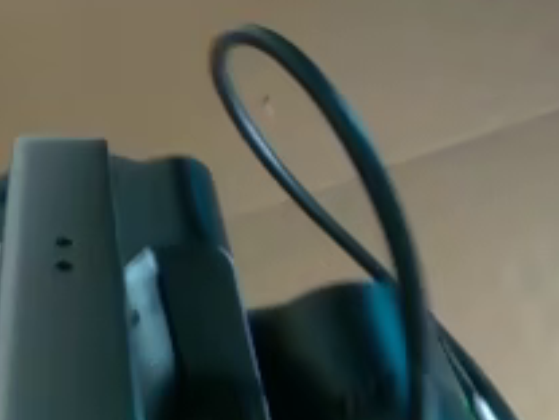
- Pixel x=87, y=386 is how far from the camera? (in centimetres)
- 8.5 cm.
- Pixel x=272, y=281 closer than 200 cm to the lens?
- Yes.
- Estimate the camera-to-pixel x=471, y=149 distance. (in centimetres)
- 103.3 cm.
